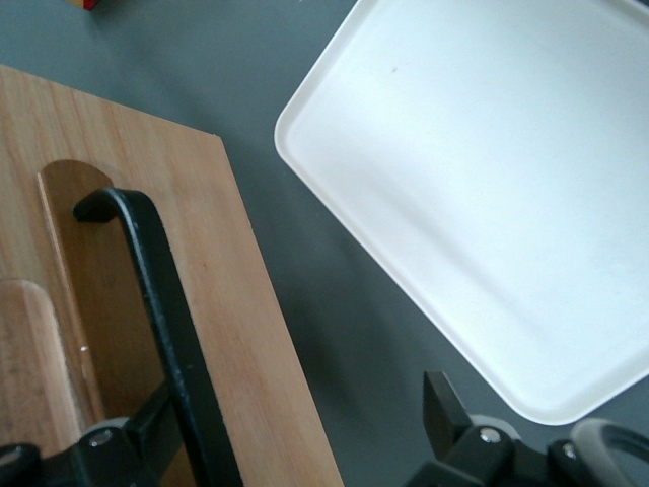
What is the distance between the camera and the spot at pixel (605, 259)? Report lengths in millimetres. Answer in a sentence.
The spot at pixel (605, 259) appears at a camera distance of 292 mm.
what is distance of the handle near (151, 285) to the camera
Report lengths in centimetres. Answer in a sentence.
In camera coordinates, the handle near (151, 285) has a depth of 12.7 cm.
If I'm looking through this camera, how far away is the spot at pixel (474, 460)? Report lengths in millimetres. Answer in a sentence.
Relative to the camera, the spot at pixel (474, 460) sits at a depth of 86 mm.
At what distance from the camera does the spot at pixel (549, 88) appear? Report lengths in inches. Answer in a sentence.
The camera sees the spot at pixel (549, 88) at a depth of 12.0 in.
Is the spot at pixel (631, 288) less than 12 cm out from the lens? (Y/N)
N.
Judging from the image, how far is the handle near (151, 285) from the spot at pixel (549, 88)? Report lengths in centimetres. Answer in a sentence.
The handle near (151, 285) and the spot at pixel (549, 88) sit about 32.1 cm from each other.
